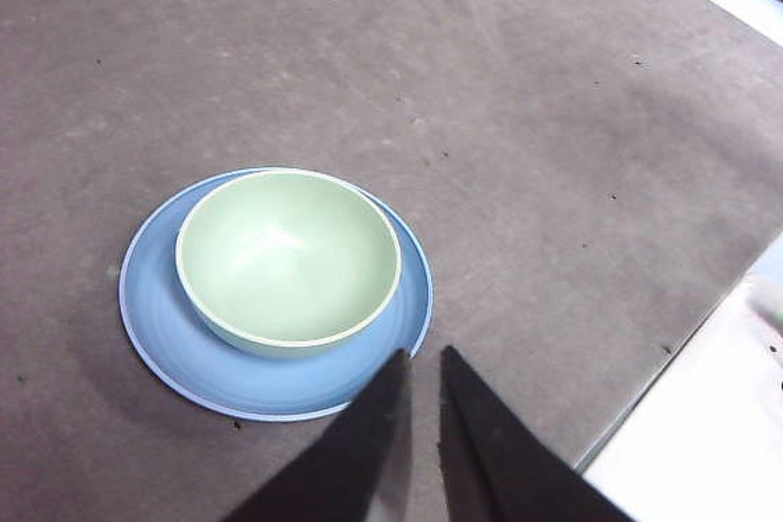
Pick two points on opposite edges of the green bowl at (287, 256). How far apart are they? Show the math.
Real size ≈ 13.7 cm
Edge pixels: (199, 312), (375, 206)
Size in pixels = √((375 - 199)² + (312 - 206)²) = 205 px
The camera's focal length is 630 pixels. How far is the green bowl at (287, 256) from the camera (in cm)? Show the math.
Distance from the camera = focal length × real size / size in pixels = 630 × 13.7 / 205 = 42.1 cm
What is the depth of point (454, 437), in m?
0.098
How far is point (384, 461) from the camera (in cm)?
8.7
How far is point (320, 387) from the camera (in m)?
0.395
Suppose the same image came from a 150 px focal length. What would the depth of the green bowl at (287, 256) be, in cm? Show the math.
Distance from the camera = focal length × real size / size in pixels = 150 × 13.7 / 205 = 10.0 cm
